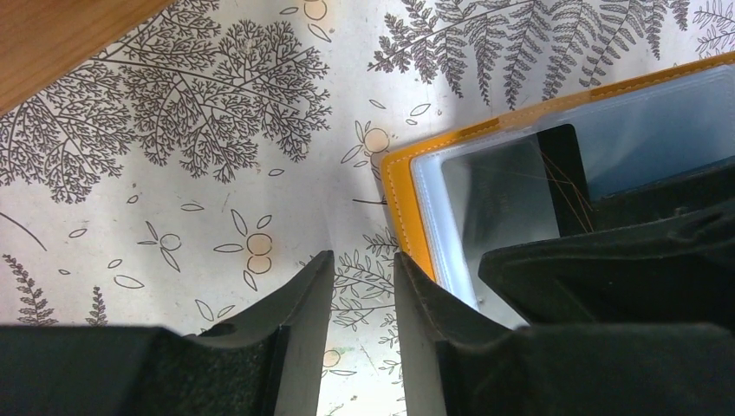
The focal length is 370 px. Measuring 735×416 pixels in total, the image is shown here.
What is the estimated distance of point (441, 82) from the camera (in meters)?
0.15

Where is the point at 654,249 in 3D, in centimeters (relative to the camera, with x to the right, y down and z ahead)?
(6.4, 0.8, 8.3)

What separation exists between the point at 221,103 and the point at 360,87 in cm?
5.1

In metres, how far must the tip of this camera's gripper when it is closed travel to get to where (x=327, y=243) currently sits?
0.02

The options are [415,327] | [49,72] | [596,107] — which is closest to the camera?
[415,327]

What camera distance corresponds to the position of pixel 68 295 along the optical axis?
0.13 m

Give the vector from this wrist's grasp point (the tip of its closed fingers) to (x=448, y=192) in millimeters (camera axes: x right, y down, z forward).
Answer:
(34, -26, 0)

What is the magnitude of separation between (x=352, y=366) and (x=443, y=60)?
0.441ft

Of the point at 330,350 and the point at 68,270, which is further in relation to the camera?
the point at 330,350

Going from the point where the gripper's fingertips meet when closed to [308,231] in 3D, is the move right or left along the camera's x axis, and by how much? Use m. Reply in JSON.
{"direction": "left", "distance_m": 0.022}

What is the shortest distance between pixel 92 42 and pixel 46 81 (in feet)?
0.07

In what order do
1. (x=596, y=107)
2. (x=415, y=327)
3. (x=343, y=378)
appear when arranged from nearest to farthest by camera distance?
(x=415, y=327) → (x=596, y=107) → (x=343, y=378)

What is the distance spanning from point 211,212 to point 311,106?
0.178ft

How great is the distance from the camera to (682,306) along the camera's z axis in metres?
0.08

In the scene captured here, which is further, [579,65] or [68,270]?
[579,65]

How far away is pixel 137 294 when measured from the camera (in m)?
0.14

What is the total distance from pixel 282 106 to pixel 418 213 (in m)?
0.07

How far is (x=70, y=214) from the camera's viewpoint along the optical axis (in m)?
0.13

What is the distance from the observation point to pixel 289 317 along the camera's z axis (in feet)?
0.27

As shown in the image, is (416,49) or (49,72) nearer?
(49,72)

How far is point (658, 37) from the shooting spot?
0.565 ft

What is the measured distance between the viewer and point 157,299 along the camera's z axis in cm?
13.8

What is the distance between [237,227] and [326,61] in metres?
0.07

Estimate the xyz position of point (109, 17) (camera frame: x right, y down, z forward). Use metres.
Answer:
(-0.076, -0.057, 0.107)

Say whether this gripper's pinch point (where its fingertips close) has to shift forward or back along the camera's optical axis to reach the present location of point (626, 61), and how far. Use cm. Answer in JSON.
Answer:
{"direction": "forward", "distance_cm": 2.1}

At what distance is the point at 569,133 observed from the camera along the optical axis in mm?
143

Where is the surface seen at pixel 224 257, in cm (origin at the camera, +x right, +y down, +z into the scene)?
(-5.5, 1.7, 14.2)
